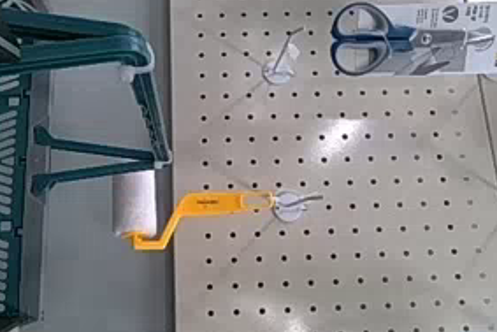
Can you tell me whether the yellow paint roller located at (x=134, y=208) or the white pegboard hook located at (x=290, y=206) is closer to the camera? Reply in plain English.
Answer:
Comparing how far the yellow paint roller located at (x=134, y=208) and the white pegboard hook located at (x=290, y=206) are from the camera, the nearer is the yellow paint roller.
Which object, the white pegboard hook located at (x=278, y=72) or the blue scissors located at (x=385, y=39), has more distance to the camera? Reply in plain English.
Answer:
Of the two, the white pegboard hook located at (x=278, y=72) and the blue scissors located at (x=385, y=39), the farther is the white pegboard hook.
